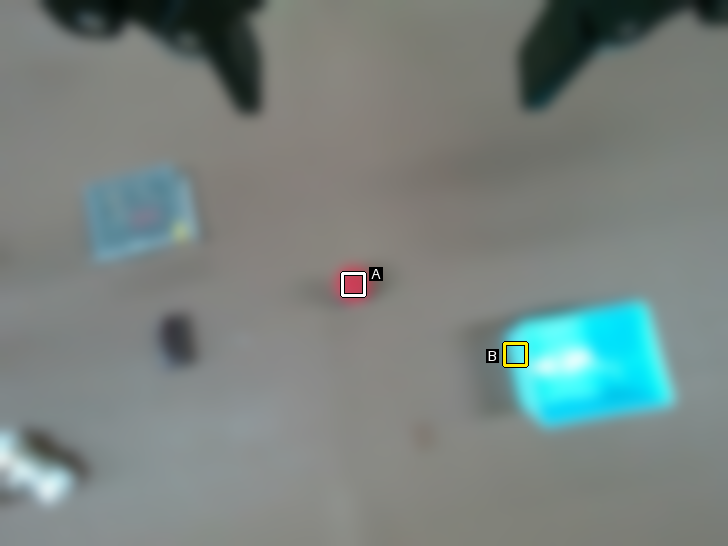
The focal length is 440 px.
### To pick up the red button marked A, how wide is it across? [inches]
Close to 1.6in.

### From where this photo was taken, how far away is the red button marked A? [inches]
I'd estimate 18.9in.

